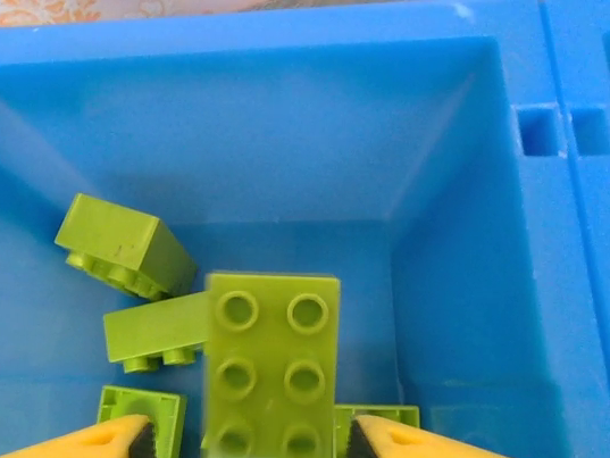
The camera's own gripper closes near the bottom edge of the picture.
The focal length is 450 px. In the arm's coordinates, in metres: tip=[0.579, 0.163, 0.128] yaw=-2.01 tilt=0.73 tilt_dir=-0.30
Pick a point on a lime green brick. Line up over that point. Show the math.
Lime green brick: at (269, 364)
Going straight down, the gripper lands at: (253, 436)
Error right in the picture ≈ 0.004 m
Error up in the picture ≈ 0.014 m
Picture right, in the arm's axes = (cos(yaw), sin(yaw)) = (cos(-2.01), sin(-2.01)) = (-0.425, -0.905)
Picture up, in the arm's axes = (-sin(yaw), cos(yaw)) = (0.905, -0.425)
Move = error right × picture right + error up × picture up = 0.004 × (-0.425, -0.905) + 0.014 × (0.905, -0.425) = (0.011, -0.010) m
Target = tip + move = (0.579, 0.163) + (0.011, -0.010) = (0.590, 0.153) m
Length of the move = √(0.011² + (-0.010)²) = 0.015 m
Lined up before the move (within 0.02 m)? 0.015 < 0.02, so yes
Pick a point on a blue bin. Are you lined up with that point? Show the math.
Blue bin: at (224, 114)
Going straight down, the gripper lands at: (253, 436)
Error right in the picture ≈ -0.010 m
Error up in the picture ≈ 0.087 m
Picture right, in the arm's axes = (cos(yaw), sin(yaw)) = (cos(-2.01), sin(-2.01)) = (-0.425, -0.905)
Picture up, in the arm's axes = (-sin(yaw), cos(yaw)) = (0.905, -0.425)
Move = error right × picture right + error up × picture up = -0.010 × (-0.425, -0.905) + 0.087 × (0.905, -0.425) = (0.083, -0.028) m
Target = tip + move = (0.579, 0.163) + (0.083, -0.028) = (0.662, 0.135) m
Length of the move = √(0.083² + (-0.028)²) = 0.088 m
Lined up (within 0.02 m)? 0.088 ≥ 0.02, so no
